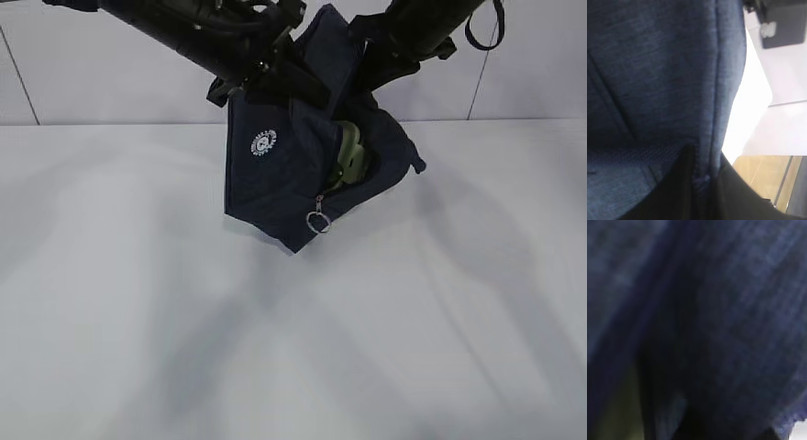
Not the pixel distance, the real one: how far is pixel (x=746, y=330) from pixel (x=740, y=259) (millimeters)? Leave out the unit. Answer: 13
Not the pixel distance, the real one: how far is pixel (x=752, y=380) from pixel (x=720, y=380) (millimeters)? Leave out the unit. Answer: 6
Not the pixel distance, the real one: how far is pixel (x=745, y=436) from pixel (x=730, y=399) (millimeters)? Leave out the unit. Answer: 8
